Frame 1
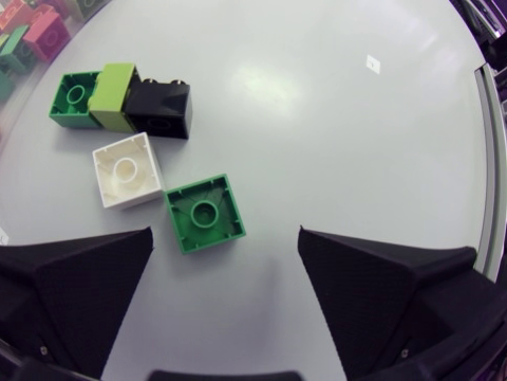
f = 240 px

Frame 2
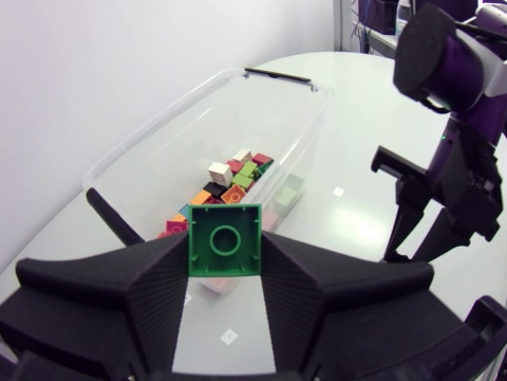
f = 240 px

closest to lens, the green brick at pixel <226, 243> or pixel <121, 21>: the green brick at pixel <226, 243>
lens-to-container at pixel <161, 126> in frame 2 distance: 279 mm
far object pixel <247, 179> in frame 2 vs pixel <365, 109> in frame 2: pixel <365, 109> in frame 2
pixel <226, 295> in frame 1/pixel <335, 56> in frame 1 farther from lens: pixel <335, 56> in frame 1
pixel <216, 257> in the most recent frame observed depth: 101 mm
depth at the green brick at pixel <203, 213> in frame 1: 115 mm
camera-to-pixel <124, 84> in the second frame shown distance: 455 mm
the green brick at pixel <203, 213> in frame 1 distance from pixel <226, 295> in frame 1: 52 mm
